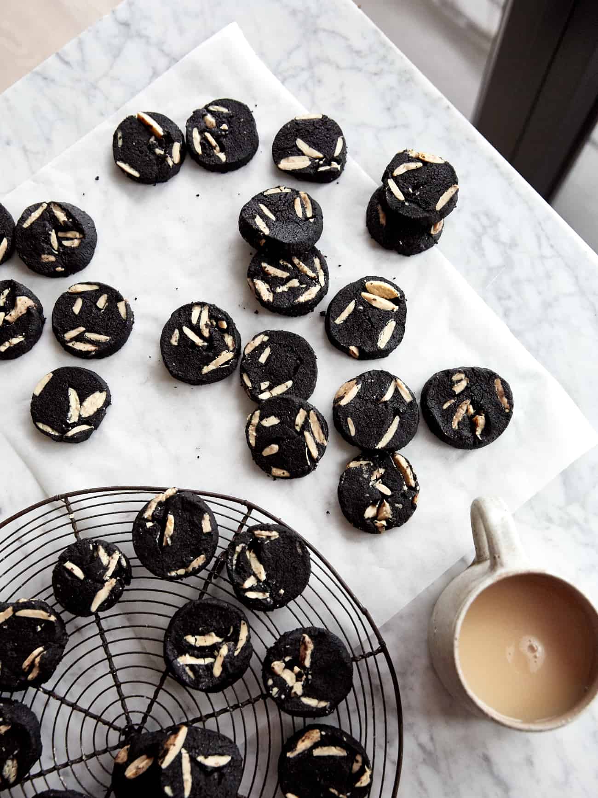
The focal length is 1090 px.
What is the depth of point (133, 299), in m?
0.579
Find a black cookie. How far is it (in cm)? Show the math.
Pixel: (467, 406)
Edges: (422, 401), (512, 411)
Apparent size = √((512 − 422)² + (411 − 401)²) = 91 px
Actual size ≈ 4.7 cm
Distance = focal length × actual size / apparent size = 1090 × 4.7 / 91 = 56.3 cm
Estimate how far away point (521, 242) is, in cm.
59.7
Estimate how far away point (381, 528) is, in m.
0.553
